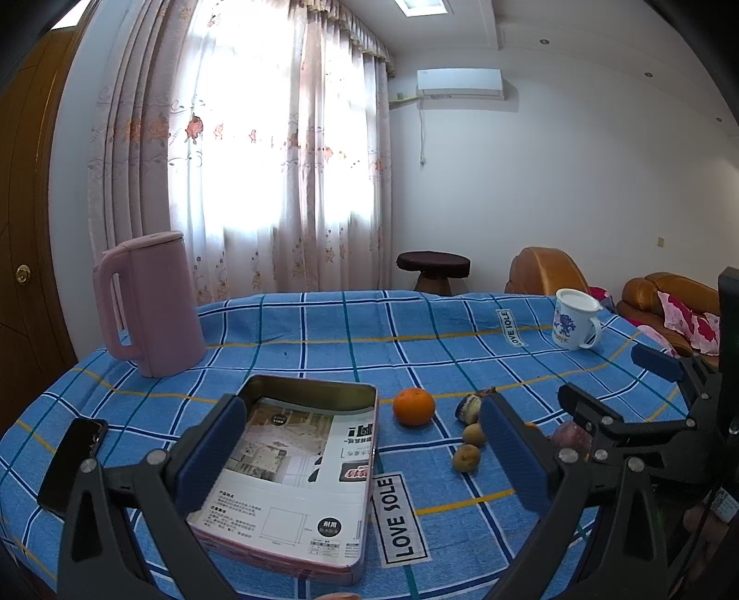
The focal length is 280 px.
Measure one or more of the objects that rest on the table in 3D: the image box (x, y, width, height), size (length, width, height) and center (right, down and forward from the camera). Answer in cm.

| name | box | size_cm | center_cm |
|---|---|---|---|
| small brown round fruit | [452, 444, 29, 29] | [2.6, 1.9, 2.1] | [9.1, 15.1, 22.5] |
| orange fruit | [393, 388, 42, 38] | [4.0, 3.5, 3.1] | [4.9, 12.1, 29.3] |

